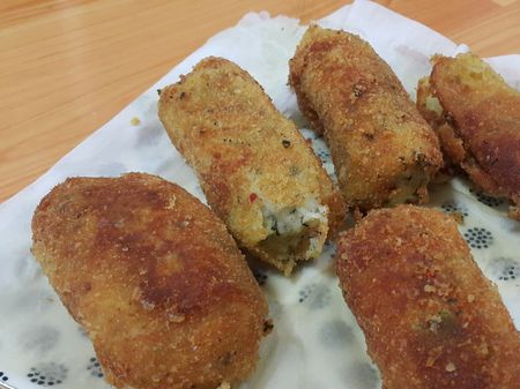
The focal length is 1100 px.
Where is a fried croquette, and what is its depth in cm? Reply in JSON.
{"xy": [150, 284], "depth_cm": 31.8}
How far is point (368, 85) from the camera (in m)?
0.397
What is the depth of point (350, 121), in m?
0.387
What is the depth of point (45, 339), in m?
0.337
